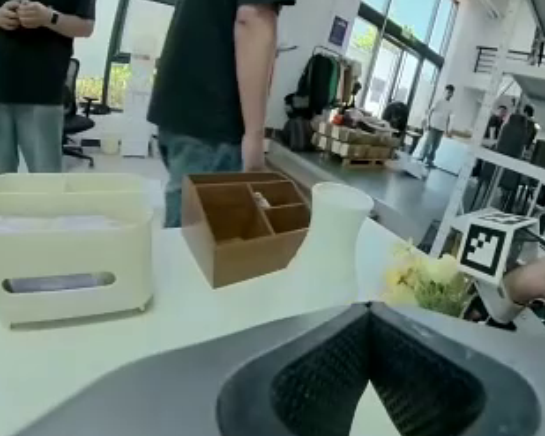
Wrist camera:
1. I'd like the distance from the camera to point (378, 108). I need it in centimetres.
490.2 centimetres from the camera.
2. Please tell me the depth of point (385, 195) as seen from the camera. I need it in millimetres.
That's 2357 millimetres.
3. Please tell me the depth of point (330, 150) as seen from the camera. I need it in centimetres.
319.9 centimetres.
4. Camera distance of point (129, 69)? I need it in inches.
That's 101.4 inches.
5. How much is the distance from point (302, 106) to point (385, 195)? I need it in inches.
Straight line: 73.1 inches.
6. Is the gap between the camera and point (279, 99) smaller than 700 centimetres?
yes
